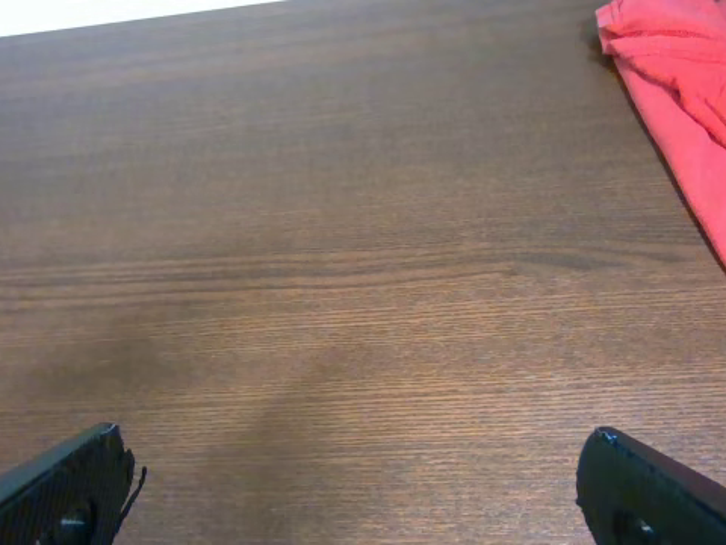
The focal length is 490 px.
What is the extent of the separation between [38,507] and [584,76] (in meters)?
0.463

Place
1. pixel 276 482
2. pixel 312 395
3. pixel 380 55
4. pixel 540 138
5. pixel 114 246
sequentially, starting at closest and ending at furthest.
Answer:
pixel 276 482, pixel 312 395, pixel 114 246, pixel 540 138, pixel 380 55

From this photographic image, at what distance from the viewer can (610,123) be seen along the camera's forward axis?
37.4cm

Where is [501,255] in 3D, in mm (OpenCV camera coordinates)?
(85, -11, 305)

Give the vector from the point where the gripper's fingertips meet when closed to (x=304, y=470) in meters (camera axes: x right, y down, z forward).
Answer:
(-0.026, 0.060, 0.140)

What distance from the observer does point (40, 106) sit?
467mm

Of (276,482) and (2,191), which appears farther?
(2,191)

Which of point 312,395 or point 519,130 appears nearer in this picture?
point 312,395

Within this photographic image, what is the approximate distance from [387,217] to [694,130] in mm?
224

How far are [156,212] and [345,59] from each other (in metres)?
0.236

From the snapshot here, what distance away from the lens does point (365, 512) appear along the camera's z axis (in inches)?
8.69

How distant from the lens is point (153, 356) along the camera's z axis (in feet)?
0.922

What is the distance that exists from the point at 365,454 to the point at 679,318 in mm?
184

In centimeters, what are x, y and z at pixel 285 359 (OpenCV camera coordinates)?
(-4.3, 4.8, 27.2)

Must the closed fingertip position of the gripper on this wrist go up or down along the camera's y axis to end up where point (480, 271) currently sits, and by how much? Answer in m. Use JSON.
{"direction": "up", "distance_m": 0.035}

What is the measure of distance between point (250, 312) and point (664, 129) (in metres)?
0.315

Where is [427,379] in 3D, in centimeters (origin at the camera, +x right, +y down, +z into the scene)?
(3.4, 5.6, 25.8)

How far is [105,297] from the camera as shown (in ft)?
1.020

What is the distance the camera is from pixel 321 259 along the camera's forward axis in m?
0.315

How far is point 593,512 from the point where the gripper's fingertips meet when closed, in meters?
0.046

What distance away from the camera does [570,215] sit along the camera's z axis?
0.320 m

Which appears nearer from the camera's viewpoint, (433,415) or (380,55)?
(433,415)

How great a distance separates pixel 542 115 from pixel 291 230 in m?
0.219

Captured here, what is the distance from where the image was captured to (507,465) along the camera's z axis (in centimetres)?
22.8

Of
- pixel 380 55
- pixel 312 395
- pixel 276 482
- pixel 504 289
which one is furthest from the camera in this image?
pixel 380 55

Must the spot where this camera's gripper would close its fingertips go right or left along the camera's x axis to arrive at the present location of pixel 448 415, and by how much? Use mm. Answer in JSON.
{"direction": "right", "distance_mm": 45}

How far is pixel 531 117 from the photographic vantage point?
15.22 inches
